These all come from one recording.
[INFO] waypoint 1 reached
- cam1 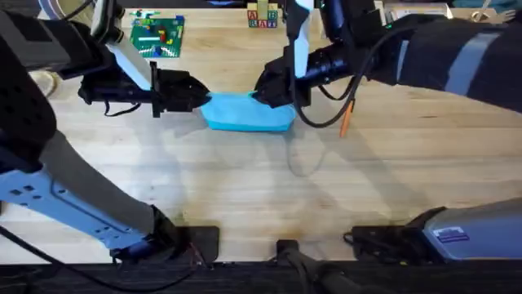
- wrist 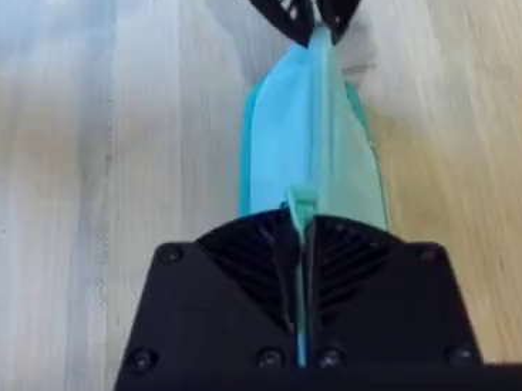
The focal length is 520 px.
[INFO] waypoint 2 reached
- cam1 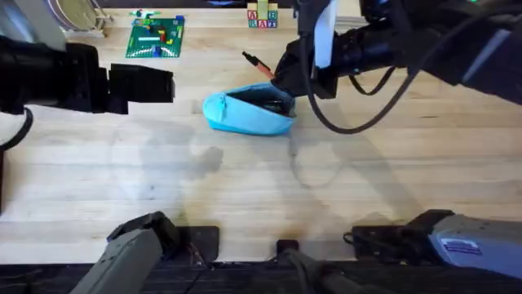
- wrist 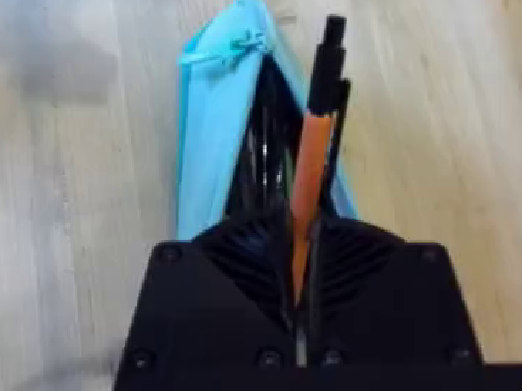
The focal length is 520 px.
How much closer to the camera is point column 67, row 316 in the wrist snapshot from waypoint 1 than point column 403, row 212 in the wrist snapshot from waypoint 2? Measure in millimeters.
69 millimeters
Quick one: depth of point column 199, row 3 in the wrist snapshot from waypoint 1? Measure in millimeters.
379 millimeters
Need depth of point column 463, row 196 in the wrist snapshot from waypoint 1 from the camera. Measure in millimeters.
325 millimeters
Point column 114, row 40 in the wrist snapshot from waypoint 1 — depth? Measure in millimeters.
373 millimeters
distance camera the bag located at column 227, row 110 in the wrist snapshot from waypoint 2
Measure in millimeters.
293 millimeters
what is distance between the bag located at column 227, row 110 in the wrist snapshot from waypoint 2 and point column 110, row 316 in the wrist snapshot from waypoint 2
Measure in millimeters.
157 millimeters
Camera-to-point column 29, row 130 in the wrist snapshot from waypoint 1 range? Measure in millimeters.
356 millimeters
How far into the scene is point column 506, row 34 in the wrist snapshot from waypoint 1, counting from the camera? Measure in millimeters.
359 millimeters
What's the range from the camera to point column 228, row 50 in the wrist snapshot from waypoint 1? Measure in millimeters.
366 millimeters
